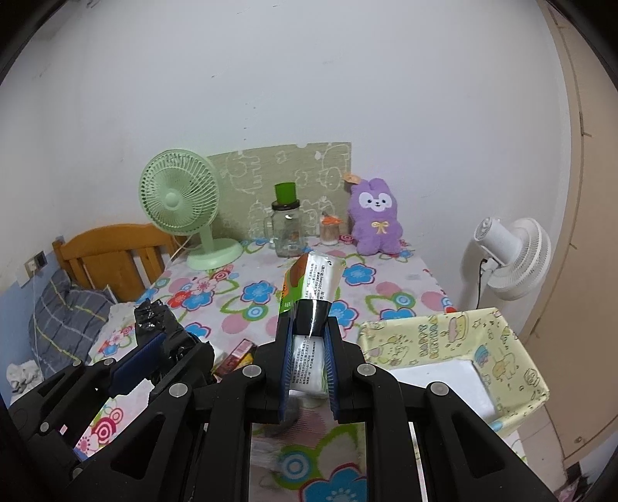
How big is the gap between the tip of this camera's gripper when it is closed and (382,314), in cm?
31.0

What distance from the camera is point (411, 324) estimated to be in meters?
0.252

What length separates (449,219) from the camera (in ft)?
2.284

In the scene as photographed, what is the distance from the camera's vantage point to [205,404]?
6.4cm

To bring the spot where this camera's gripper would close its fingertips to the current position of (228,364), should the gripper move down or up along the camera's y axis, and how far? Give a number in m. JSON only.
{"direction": "down", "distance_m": 0.088}

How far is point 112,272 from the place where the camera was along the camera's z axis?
0.799 meters

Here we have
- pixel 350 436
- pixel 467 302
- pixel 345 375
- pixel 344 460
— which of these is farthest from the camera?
pixel 467 302

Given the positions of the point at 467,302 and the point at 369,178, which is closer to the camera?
the point at 369,178

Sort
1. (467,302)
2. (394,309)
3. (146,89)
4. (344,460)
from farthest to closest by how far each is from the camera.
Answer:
(467,302)
(146,89)
(394,309)
(344,460)

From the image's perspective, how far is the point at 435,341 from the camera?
0.260m

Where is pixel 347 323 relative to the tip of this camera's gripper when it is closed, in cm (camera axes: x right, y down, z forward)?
(6.8, 6.3, 26.5)

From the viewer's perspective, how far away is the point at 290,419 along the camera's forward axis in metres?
0.237

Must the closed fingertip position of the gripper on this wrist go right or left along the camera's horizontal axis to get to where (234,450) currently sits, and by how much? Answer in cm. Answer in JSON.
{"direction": "left", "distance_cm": 1.9}

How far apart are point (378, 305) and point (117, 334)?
21.61 inches

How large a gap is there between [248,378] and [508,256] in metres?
0.798

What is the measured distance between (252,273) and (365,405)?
1.715 feet

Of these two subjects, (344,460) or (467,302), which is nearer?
(344,460)

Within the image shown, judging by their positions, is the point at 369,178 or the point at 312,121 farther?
the point at 369,178

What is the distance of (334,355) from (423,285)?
453 mm

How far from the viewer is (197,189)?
1.516 ft

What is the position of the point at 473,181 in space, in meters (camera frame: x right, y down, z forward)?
(0.561, -0.281, 0.625)

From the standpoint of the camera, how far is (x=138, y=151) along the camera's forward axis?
23.70 inches

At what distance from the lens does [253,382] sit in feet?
0.236

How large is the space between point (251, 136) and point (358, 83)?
34.5cm

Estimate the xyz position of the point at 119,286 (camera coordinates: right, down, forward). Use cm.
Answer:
(-84.9, 9.7, 83.2)

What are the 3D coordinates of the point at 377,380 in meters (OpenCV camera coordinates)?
(0.024, 0.039, 0.071)

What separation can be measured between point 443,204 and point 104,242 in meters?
1.310
